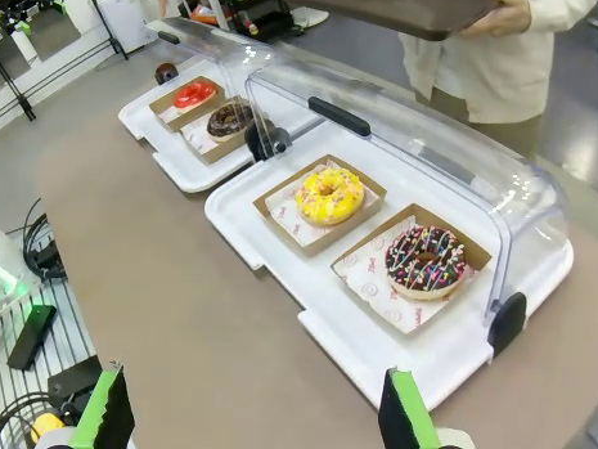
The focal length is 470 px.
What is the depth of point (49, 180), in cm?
100.7
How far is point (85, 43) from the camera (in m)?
3.79
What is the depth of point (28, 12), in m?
0.85
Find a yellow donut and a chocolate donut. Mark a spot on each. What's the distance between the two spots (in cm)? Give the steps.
Yellow donut: pixel (331, 194), depth: about 61.8 cm
Chocolate donut: pixel (426, 263), depth: about 48.9 cm
Offset across the image: about 12.1 cm
Depth offset = 61.8 - 48.9 = 12.9 cm
Straight-line distance = sqrt(offset across the image^2 + depth offset^2) = sqrt(12.1^2 + 12.9^2) = 17.7 cm
